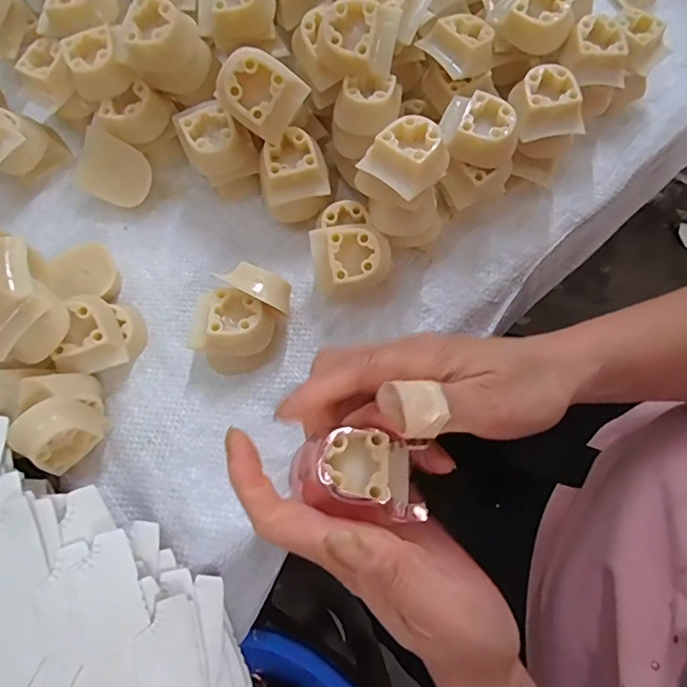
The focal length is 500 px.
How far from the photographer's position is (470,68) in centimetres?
30.1

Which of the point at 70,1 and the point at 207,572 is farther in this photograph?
the point at 70,1

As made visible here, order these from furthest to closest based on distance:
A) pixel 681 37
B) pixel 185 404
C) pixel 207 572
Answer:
pixel 681 37
pixel 185 404
pixel 207 572

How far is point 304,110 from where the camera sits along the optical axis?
32.4 cm

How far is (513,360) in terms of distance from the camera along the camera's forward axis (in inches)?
8.57

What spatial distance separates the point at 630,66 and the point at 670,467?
0.26 m

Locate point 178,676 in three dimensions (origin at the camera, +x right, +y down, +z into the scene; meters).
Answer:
(-0.081, 0.163, 0.246)

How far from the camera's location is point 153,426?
0.29 m

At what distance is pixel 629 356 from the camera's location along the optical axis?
0.24 meters

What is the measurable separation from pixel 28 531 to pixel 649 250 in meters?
1.25

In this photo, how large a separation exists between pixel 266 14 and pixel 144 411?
0.840ft

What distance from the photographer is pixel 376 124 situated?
11.60 inches

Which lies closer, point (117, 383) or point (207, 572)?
point (207, 572)

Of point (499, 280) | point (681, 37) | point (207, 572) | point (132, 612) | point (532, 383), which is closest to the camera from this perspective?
point (532, 383)

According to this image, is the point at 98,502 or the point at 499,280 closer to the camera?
the point at 98,502

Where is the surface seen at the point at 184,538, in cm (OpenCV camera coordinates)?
(-8.6, 10.6, 27.3)

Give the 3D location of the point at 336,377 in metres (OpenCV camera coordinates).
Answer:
(-0.003, 0.014, 0.210)

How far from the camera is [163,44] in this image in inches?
11.26

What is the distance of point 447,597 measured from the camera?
0.17 meters

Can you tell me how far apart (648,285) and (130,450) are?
1164mm

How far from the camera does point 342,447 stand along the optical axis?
0.21 m

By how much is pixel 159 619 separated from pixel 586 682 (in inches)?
8.69

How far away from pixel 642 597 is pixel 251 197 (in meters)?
0.32
